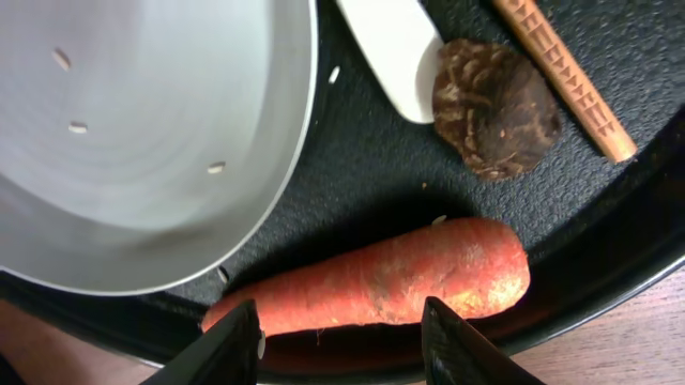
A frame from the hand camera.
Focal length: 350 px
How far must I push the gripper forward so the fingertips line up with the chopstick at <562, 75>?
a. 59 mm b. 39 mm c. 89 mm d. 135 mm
b
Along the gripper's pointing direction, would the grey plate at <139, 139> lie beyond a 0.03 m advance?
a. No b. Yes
b
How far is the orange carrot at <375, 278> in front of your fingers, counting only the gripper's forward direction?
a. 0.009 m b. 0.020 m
b
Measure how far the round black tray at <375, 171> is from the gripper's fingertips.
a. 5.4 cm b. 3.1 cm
a
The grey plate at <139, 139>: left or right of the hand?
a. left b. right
a
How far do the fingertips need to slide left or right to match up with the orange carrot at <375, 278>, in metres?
right: 0.011 m
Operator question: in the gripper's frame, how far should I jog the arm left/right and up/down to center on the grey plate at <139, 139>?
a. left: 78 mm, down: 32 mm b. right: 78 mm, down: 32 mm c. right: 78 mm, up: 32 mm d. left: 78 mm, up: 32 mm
d
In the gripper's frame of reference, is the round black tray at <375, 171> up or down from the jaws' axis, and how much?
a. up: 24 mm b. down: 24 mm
a
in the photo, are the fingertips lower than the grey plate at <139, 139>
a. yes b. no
a
